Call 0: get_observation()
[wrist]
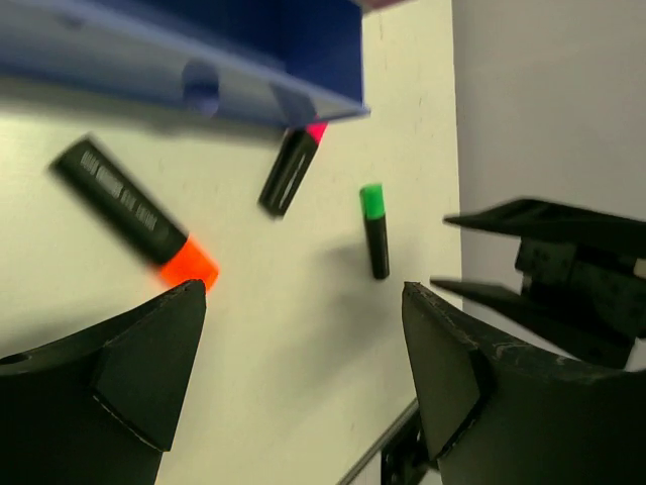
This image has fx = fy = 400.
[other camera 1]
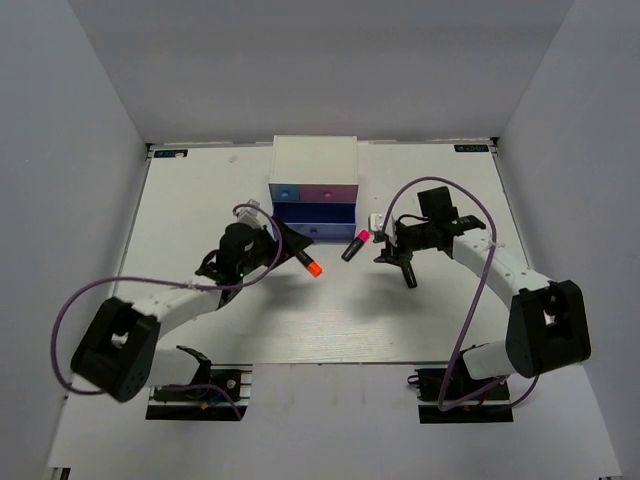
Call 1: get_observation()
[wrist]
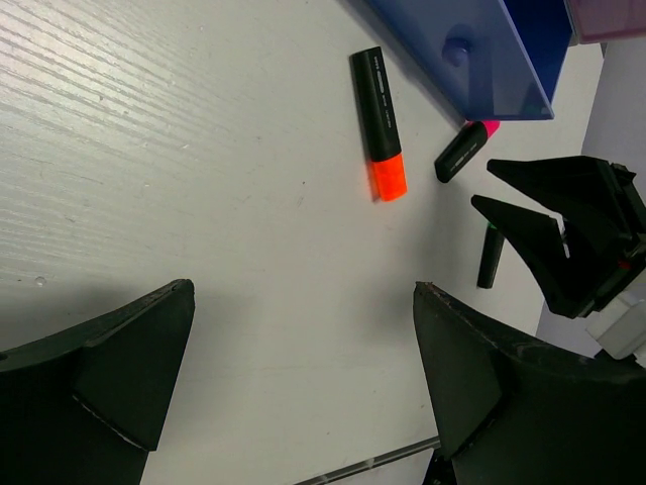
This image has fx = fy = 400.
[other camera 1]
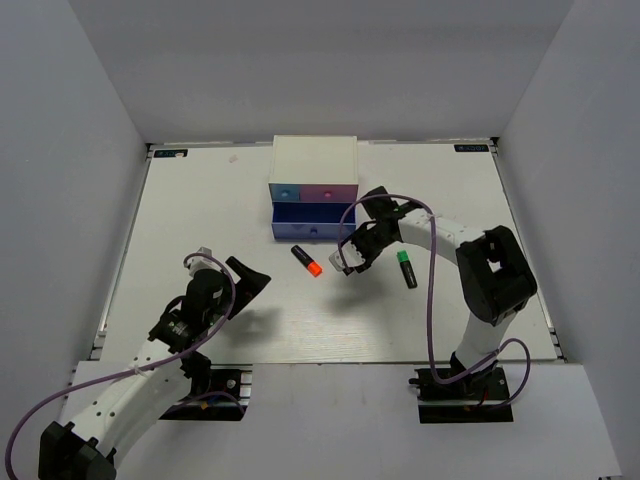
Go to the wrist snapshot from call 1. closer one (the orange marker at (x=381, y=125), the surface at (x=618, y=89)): the orange marker at (x=381, y=125)
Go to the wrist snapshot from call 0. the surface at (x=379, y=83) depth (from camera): 448 mm
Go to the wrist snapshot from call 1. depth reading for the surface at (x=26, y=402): 65 mm
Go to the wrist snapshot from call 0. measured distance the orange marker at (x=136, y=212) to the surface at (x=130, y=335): 130 mm
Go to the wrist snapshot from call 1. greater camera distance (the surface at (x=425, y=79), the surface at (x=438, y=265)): the surface at (x=438, y=265)
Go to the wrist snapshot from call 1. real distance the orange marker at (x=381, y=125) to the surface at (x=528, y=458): 236 mm
